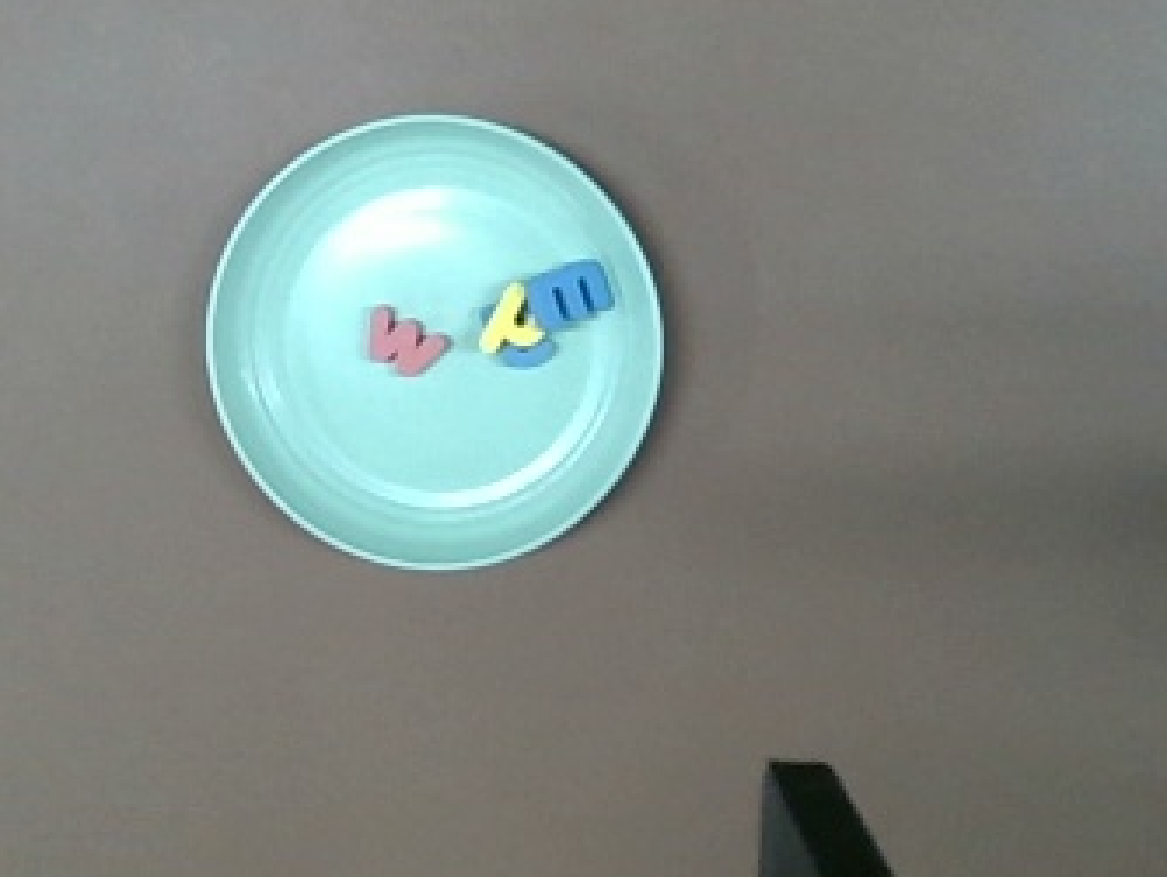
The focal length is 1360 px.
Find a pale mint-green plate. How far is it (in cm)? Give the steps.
Location: (466, 459)
Edges: (207, 342), (662, 342)
Apparent size = 662 - 207 = 455 px
Actual size: about 19.9 cm
Depth = focal length * actual size / apparent size = 1360 * 19.9 / 455 = 59.5 cm
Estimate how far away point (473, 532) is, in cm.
60.4
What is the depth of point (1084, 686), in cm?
59.8
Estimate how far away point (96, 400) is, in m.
0.636
